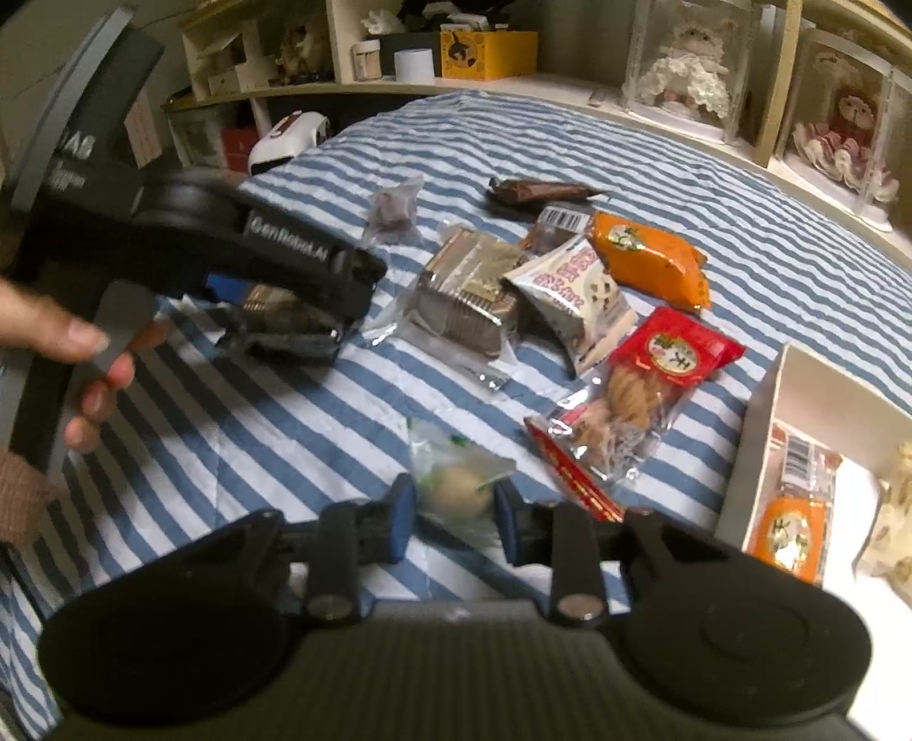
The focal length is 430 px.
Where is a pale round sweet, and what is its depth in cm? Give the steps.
Position in the image: (457, 492)
Endpoints: (431, 483), (488, 507)
Apparent size = √((488 - 431)² + (507 - 483)²) = 62 px
Physical size ≈ 2.0 cm
Distance = focal length · physical size / apparent size = 430 · 2.0 / 62 = 13.9 cm
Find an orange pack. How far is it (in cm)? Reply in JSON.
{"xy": [650, 261], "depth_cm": 23.2}
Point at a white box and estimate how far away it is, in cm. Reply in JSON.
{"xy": [802, 392], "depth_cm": 17.5}
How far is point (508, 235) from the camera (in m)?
0.279
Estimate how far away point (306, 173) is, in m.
0.338
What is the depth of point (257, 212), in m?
0.115
